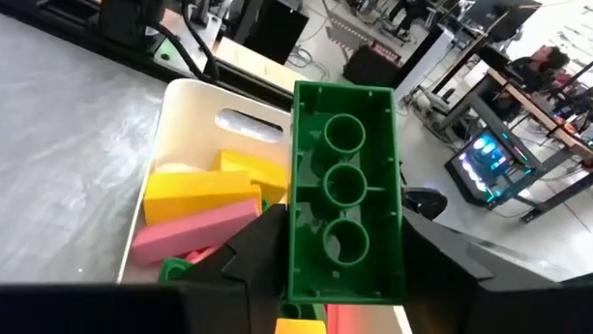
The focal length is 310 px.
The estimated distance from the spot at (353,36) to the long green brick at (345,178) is 4.63 metres.
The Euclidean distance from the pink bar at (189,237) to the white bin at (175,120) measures 0.09 metres.
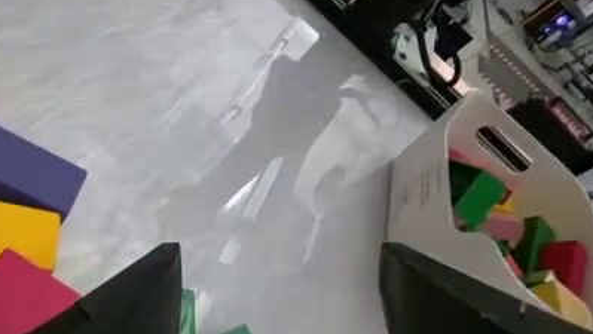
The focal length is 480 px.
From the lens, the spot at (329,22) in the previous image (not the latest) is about 4.39 metres away.
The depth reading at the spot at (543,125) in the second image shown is 3.24 metres.
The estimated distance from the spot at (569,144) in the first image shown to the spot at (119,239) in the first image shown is 3.18 metres.
